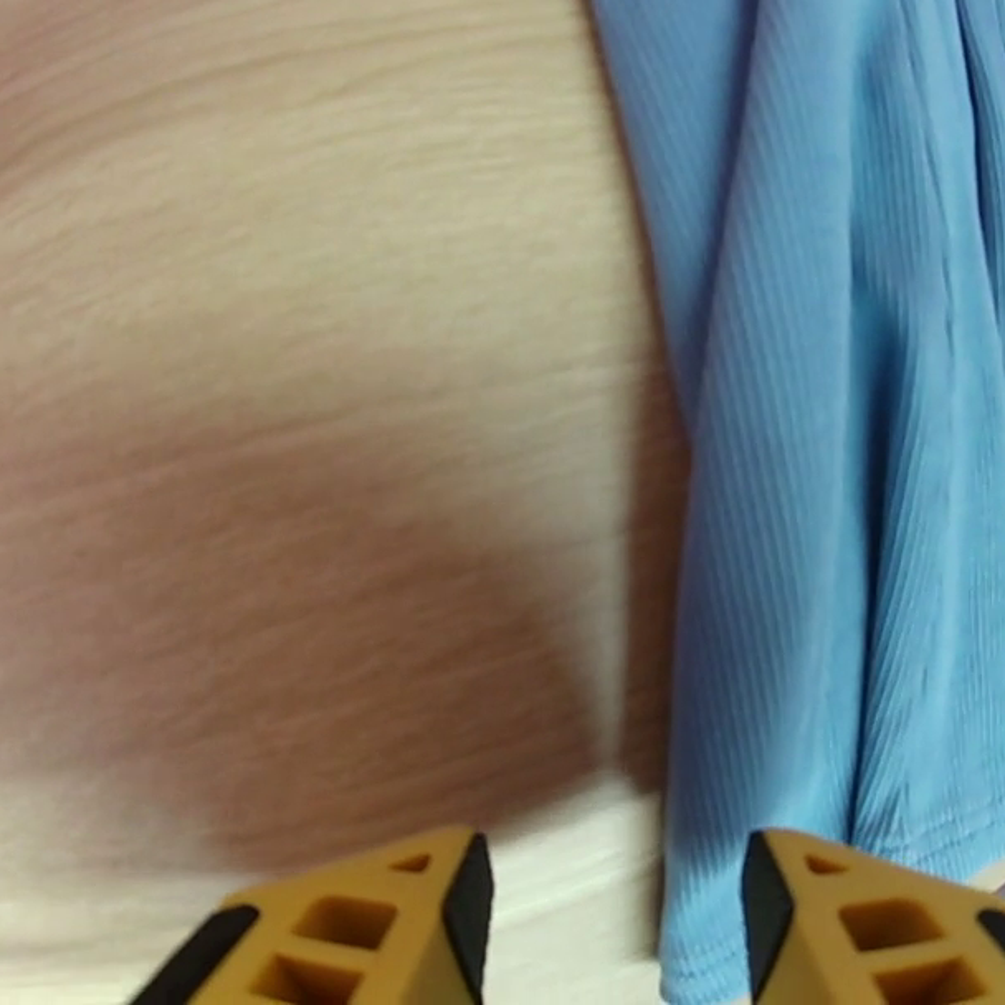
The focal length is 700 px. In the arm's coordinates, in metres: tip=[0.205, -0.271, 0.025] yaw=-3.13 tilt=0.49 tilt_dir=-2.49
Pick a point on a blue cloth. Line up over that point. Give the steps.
Blue cloth: at (890, 190)
Going straight down, the gripper lands at: (576, 793)
Gap right in the image ~ 0.051 m
Gap up in the image ~ 0.098 m
Image right, in the arm's axes = (cos(yaw), sin(yaw)) = (cos(-3.13), sin(-3.13)) = (-1.000, -0.012)
Image up, in the arm's axes = (-sin(yaw), cos(yaw)) = (0.012, -1.000)
Move = gap right * image right + gap up * image up = 0.051 * (-1.000, -0.012) + 0.098 * (0.012, -1.000) = (-0.050, -0.099) m
Target = tip + move = (0.205, -0.271) + (-0.050, -0.099) = (0.155, -0.370) m
Length of the move = sqrt((-0.050)**2 + (-0.099)**2) = 0.111 m
Lined up before moving (within 0.02 m)? 0.111 >= 0.02, so no
